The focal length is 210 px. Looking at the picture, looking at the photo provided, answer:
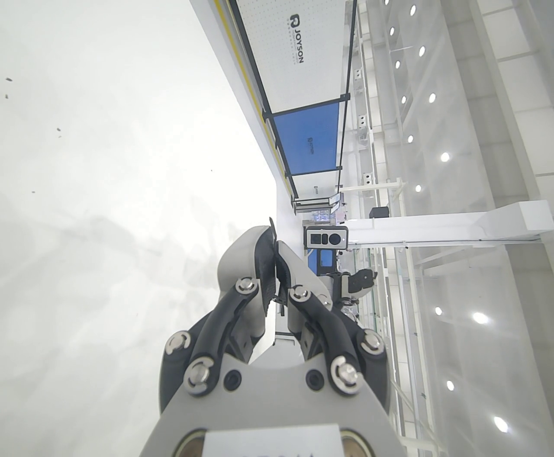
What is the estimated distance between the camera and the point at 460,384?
3530 mm

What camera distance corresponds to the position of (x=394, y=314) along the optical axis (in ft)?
16.53

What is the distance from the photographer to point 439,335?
4099 mm

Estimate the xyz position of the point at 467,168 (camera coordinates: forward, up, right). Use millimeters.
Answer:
(3513, 1349, 3515)

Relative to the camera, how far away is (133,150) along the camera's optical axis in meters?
0.20

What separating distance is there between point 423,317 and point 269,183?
546.0 cm

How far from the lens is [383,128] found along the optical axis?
5.43 m

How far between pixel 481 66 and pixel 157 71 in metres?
5.47

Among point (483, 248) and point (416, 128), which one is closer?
point (483, 248)

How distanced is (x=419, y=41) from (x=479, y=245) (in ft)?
16.15

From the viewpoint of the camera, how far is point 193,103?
0.29 meters

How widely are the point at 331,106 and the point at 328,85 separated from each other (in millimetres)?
227

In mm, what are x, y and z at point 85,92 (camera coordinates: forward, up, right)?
(156, 122, -155)

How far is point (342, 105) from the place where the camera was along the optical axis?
216.3 centimetres

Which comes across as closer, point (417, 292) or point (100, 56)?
point (100, 56)

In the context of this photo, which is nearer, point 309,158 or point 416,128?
point 309,158

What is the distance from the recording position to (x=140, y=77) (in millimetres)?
205
